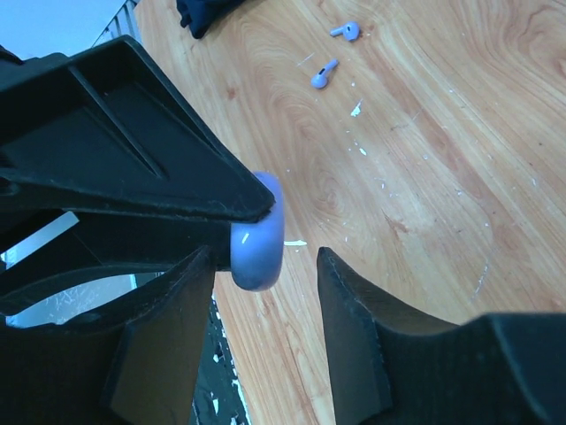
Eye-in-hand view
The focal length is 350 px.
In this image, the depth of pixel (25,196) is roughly 4.0 inches.
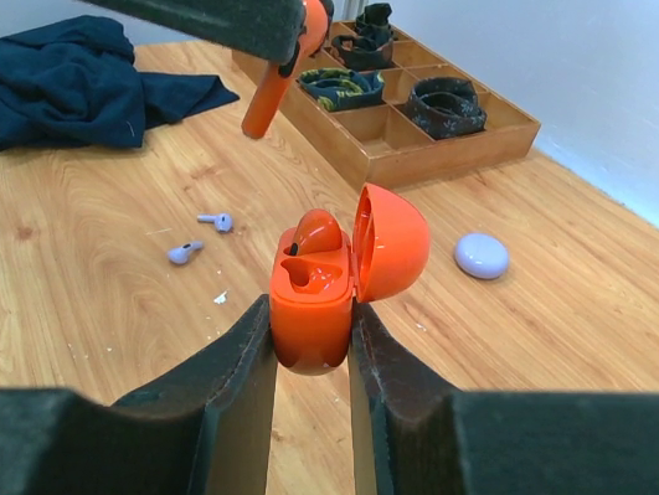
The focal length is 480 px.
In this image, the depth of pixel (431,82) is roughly 22.1 inches.
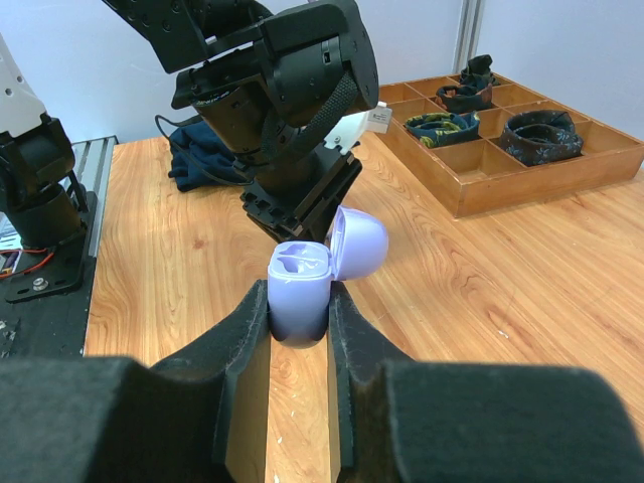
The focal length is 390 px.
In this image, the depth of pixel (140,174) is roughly 23.6 inches.
